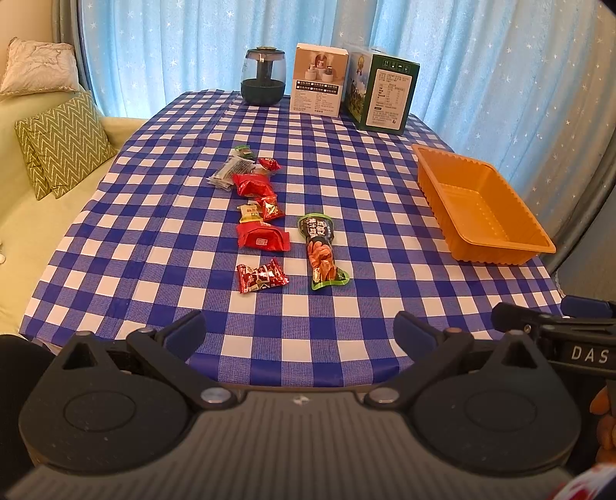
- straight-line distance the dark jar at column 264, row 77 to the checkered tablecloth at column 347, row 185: 18 inches
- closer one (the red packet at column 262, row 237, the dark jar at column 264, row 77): the red packet
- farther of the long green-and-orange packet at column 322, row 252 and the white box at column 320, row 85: the white box
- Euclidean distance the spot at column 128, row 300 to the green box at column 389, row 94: 27 inches
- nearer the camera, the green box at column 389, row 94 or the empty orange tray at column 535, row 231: the empty orange tray
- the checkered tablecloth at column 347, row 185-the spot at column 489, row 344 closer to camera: the spot at column 489, row 344
